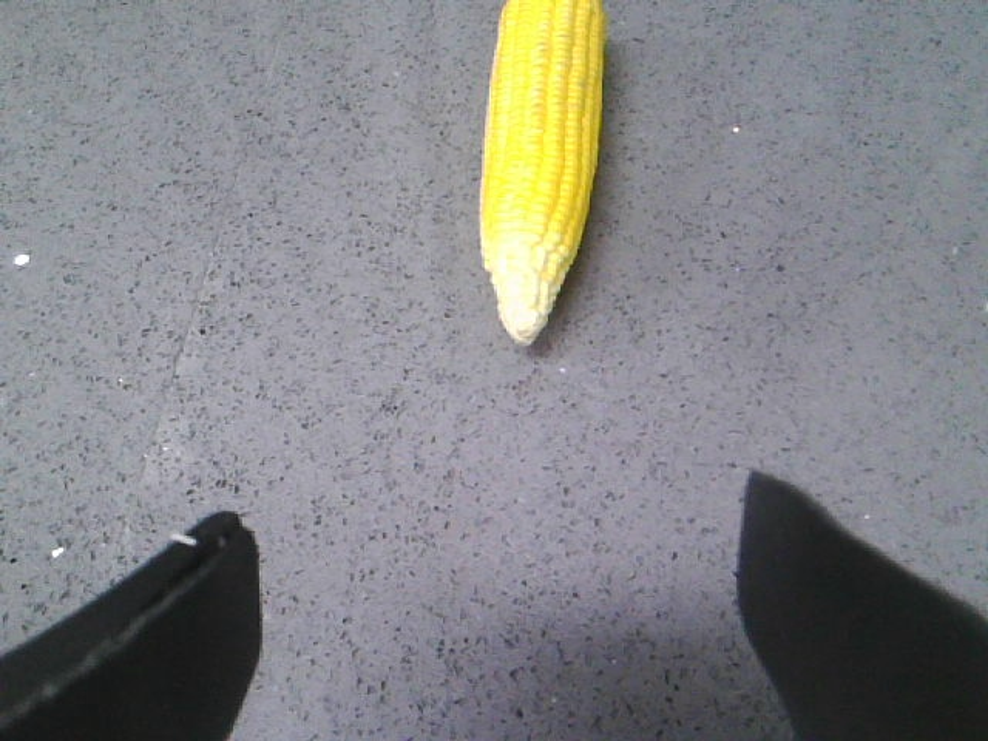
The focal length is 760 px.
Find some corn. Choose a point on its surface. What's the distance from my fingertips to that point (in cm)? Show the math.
Where the fingertips would meet: at (508, 561), depth ≈ 11.7 cm
Corn: at (547, 76), depth ≈ 31.0 cm
Ahead = object depth - fingertip depth = 31.0 - 11.7 = 19.3 cm
Right of the fingertips ≈ 2.1 cm
Down from the fingertips ≈ -14.4 cm
Straight-line distance = √(ahead² + right² + down²) = √(19.3² + 2.1² + (-14.4)²) = 24.2 cm
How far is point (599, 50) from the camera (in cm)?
33.3
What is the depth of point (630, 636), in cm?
24.1
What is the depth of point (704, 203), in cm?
33.4
